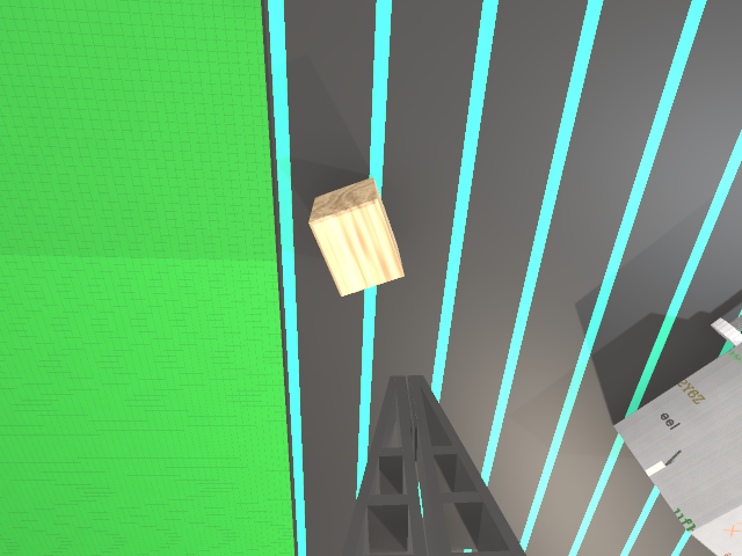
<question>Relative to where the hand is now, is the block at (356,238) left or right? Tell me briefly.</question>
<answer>Left!</answer>
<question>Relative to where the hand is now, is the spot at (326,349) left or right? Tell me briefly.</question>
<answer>Left!</answer>
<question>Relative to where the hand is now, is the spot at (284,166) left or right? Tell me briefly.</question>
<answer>Left!</answer>
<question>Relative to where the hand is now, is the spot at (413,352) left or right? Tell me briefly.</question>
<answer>Right!</answer>
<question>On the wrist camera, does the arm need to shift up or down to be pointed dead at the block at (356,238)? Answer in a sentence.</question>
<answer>That's a move up.</answer>
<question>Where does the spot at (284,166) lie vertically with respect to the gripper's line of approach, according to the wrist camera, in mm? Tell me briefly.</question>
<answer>Approximately 39 mm up.</answer>
